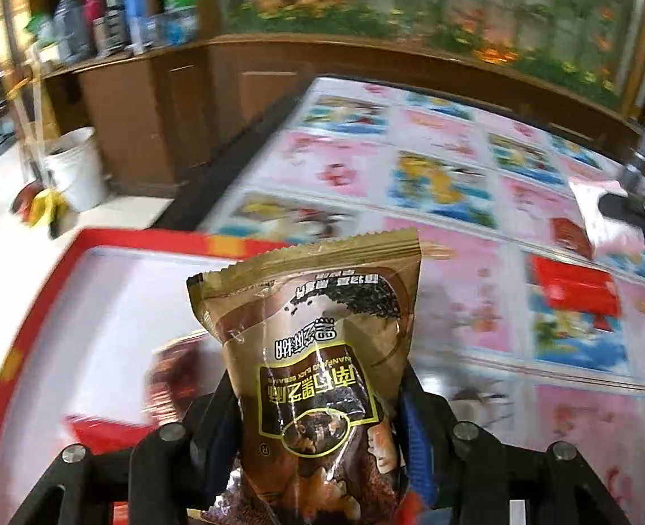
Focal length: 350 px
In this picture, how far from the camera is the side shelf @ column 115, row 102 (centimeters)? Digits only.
120.7

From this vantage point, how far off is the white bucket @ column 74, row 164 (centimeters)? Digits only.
133.5

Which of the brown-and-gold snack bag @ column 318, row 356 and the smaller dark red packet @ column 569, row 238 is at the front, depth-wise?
brown-and-gold snack bag

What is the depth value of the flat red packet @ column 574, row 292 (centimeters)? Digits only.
25.6

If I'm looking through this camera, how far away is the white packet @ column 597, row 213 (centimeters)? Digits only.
19.0

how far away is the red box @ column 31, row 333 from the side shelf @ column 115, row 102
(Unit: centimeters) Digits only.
145.3

